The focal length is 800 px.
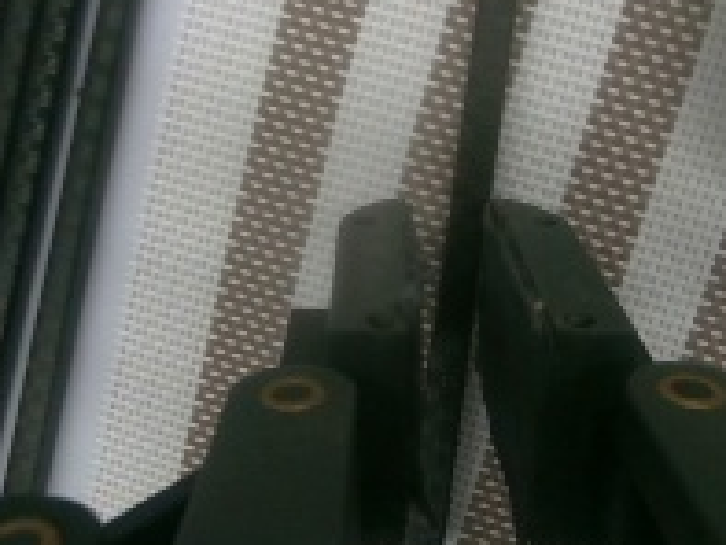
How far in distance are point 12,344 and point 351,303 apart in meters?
0.076

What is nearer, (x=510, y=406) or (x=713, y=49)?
(x=510, y=406)

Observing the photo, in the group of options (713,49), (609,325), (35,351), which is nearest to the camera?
(609,325)

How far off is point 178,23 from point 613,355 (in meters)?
0.078

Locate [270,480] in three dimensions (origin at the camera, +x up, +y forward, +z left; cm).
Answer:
(-1.5, 6.1, 0.7)

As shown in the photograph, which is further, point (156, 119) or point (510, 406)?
point (156, 119)

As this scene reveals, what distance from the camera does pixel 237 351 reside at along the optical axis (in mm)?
125

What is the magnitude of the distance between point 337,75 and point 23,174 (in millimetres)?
50

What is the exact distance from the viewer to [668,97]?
10.6 cm

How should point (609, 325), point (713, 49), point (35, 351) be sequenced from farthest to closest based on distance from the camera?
point (35, 351)
point (713, 49)
point (609, 325)

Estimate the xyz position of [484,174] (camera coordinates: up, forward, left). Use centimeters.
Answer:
(1.4, 11.2, -1.7)

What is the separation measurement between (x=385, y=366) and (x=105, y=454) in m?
0.075

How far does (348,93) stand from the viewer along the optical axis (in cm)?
11.3

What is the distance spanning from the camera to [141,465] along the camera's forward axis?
0.432ft

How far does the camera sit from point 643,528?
7.1 centimetres

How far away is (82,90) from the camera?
0.383 ft

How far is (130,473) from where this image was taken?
0.132m

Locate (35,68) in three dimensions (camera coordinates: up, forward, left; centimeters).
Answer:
(3.0, 11.7, 4.8)

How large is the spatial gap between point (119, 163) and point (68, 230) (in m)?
0.013

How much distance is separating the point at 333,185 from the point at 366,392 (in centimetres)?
4.8

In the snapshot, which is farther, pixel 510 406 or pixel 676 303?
pixel 676 303

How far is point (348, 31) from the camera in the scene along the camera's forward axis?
11.1cm

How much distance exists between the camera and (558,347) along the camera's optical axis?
0.238 feet
